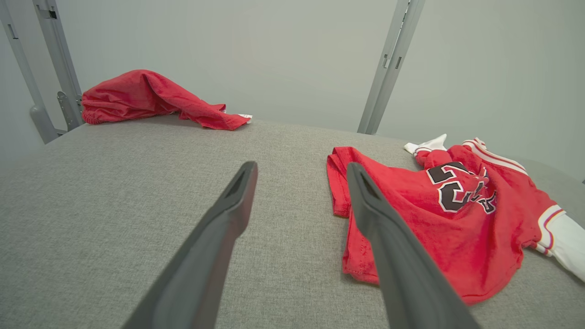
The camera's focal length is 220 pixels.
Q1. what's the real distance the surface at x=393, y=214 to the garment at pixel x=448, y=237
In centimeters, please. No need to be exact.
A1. 21 centimeters or so.

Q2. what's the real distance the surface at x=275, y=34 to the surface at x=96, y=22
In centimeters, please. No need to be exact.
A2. 53 centimeters or so.

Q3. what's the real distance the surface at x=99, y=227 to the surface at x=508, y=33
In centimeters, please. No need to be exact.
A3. 101 centimeters or so.

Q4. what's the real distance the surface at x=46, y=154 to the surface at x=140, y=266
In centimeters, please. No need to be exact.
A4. 25 centimeters or so.

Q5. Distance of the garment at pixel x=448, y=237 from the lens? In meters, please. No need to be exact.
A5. Looks like 0.23 meters.

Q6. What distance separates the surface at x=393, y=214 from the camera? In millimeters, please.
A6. Around 77 millimeters.

